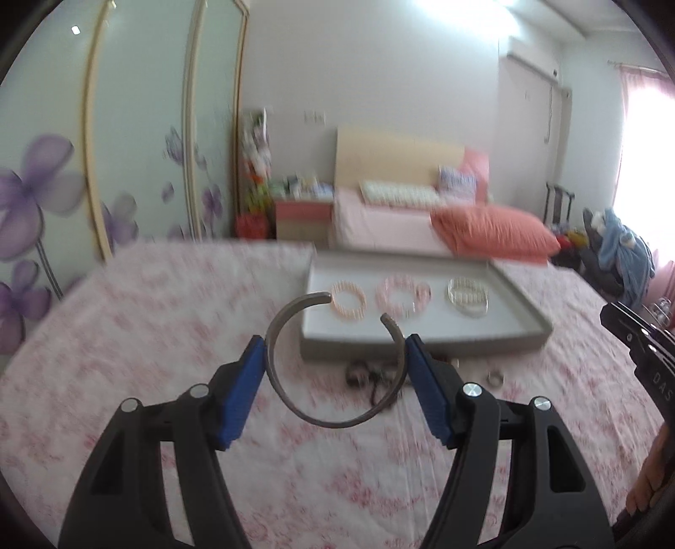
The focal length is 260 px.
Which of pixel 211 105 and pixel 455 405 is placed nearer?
pixel 455 405

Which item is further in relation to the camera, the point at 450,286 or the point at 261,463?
the point at 450,286

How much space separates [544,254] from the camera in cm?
113.0

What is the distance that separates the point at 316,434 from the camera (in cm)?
18.2

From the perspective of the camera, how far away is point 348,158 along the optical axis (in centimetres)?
204.4

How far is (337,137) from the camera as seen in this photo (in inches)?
77.31

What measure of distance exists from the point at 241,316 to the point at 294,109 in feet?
7.10

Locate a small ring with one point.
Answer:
[494, 376]

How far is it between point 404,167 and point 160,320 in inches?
88.04

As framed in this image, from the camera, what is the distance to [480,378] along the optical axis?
23.4 centimetres

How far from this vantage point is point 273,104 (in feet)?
6.02

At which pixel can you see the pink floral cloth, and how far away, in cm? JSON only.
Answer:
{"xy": [168, 321], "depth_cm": 27.4}

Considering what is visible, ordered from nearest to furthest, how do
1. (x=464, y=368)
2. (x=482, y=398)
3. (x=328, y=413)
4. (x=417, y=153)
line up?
(x=482, y=398) < (x=328, y=413) < (x=464, y=368) < (x=417, y=153)

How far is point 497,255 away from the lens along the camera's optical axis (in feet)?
3.80

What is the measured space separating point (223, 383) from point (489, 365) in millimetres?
282

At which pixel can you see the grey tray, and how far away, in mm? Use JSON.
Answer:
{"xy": [457, 330], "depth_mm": 302}

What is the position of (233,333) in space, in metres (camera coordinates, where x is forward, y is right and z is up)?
(0.274, -0.117, -0.066)

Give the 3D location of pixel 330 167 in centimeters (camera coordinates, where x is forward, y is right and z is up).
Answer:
(214.6, -5.4, 95.1)

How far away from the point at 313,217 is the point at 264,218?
415mm

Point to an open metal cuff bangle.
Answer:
[333,359]

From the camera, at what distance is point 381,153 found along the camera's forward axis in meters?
2.03
